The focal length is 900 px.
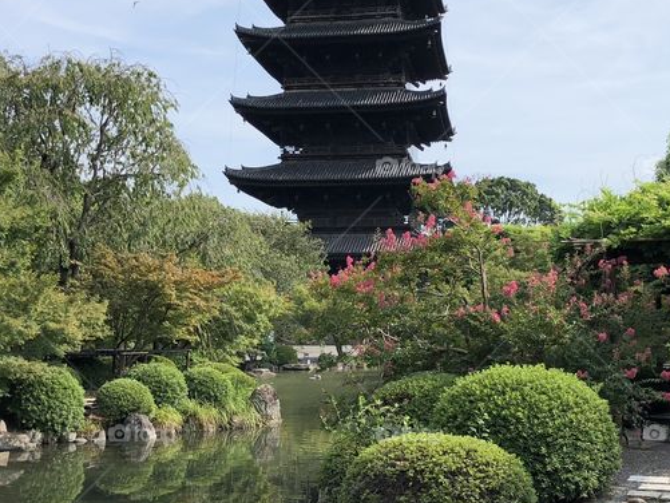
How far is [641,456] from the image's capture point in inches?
401

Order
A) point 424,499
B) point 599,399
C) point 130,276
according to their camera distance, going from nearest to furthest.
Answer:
point 424,499 < point 599,399 < point 130,276

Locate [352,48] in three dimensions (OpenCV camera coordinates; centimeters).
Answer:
(65, -739, 3283)

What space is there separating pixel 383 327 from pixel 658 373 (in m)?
3.69

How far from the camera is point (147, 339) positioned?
19.7m

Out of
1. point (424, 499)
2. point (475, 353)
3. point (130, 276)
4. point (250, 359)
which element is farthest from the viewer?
point (250, 359)

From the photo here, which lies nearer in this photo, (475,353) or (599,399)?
(599,399)

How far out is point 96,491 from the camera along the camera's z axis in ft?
39.1

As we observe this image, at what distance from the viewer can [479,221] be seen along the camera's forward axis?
11.7 metres

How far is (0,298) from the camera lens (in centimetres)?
1530

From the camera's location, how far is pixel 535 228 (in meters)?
15.9

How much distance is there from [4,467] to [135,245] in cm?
702

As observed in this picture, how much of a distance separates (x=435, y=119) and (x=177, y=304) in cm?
1758

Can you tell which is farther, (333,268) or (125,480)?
(333,268)

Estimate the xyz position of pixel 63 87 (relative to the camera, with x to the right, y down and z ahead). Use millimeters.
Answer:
(-5629, -3411, 19060)

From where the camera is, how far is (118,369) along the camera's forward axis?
19730mm

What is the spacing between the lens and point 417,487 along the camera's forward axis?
698 centimetres

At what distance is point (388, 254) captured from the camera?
12119 millimetres

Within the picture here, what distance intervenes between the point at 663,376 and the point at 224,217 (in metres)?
13.5

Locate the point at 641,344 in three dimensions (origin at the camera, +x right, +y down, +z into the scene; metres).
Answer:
(3.61, 1.10, 10.45)

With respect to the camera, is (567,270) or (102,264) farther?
(102,264)

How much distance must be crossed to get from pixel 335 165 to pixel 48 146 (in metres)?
15.0

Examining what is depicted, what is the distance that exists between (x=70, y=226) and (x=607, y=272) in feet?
38.8
